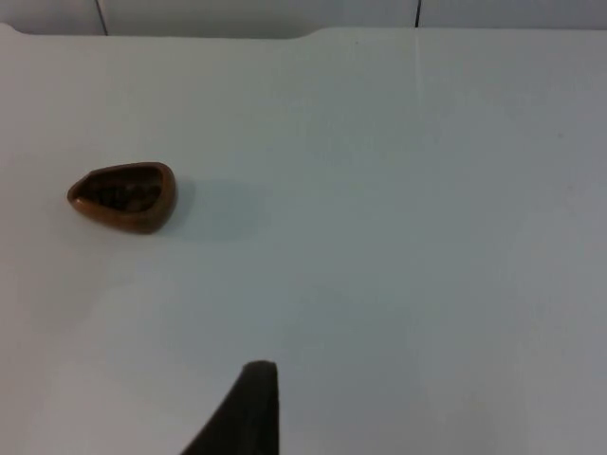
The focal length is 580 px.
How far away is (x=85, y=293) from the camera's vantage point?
0.476m

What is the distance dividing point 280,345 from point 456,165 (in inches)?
10.12

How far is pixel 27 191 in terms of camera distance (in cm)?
55.4

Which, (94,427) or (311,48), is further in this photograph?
(311,48)

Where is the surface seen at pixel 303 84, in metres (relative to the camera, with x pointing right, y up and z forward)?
(0.002, 0.180, 0.653)

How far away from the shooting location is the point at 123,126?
0.613 meters

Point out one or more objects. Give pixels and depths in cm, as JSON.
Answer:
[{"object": "cup", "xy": [124, 196], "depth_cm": 53.7}]

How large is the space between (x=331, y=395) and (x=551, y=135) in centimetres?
36.2

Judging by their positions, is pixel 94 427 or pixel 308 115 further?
pixel 308 115

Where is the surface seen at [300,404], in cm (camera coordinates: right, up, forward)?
(-0.2, -11.3, 40.8)

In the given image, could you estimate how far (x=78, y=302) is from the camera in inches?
18.52

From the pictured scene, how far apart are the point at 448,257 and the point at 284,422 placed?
0.647 ft

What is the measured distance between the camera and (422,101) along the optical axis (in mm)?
627

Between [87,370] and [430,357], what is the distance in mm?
254

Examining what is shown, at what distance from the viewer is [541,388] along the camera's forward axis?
0.411 meters

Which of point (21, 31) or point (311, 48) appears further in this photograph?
point (21, 31)

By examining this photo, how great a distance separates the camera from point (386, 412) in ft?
1.320

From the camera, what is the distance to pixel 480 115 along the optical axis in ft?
2.002
